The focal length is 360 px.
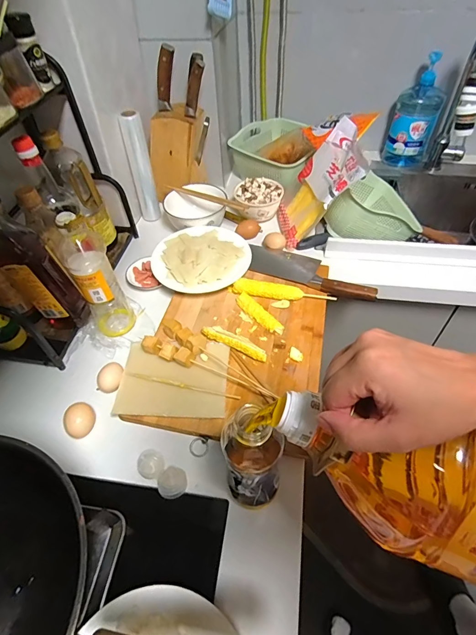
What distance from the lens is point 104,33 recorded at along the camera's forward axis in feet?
2.142

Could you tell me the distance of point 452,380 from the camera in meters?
0.220

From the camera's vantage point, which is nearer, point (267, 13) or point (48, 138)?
point (48, 138)

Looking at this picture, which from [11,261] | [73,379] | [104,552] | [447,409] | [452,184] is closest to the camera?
[447,409]

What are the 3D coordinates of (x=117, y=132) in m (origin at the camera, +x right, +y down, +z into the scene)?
(-0.256, -0.393, 0.764)

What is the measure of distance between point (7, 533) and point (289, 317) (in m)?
0.518

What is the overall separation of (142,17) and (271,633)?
1.054 metres

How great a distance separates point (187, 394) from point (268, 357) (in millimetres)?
153

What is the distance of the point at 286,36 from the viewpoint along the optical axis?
932 millimetres

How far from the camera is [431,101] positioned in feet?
3.071

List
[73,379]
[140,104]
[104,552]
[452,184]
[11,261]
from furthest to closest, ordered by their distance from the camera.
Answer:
1. [452,184]
2. [140,104]
3. [73,379]
4. [11,261]
5. [104,552]

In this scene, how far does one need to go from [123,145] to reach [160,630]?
33.01 inches

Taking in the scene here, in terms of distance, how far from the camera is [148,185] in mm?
878

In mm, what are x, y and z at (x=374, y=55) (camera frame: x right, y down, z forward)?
(417, -797, 1093)

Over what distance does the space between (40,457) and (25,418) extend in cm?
21.5

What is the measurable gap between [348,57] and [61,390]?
49.59 inches

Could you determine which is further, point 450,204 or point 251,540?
point 450,204

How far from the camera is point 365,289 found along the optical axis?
698 mm

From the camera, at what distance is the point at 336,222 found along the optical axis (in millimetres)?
826

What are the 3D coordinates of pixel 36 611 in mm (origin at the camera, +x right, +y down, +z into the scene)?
(-210, 307, 374)

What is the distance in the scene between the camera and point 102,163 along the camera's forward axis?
748mm

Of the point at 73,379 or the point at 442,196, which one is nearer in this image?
the point at 73,379

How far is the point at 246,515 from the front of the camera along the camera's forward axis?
491 millimetres
